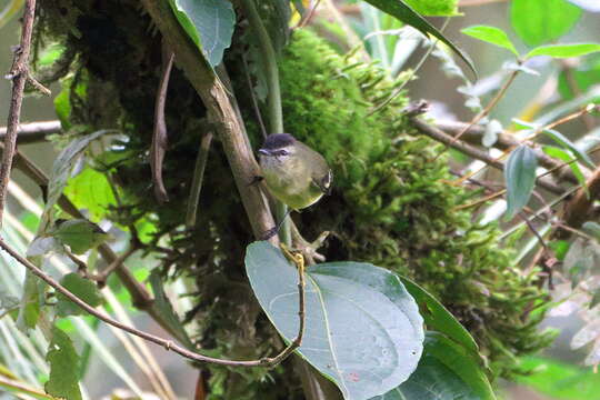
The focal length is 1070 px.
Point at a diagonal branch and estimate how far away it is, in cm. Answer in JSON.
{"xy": [475, 152], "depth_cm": 122.5}
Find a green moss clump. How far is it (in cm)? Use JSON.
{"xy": [403, 201], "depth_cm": 111.5}
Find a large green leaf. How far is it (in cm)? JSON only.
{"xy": [68, 166], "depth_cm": 100.6}
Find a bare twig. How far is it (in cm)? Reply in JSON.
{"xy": [160, 129], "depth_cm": 98.5}
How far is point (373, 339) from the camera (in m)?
0.831
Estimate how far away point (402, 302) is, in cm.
88.3
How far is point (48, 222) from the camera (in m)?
0.993
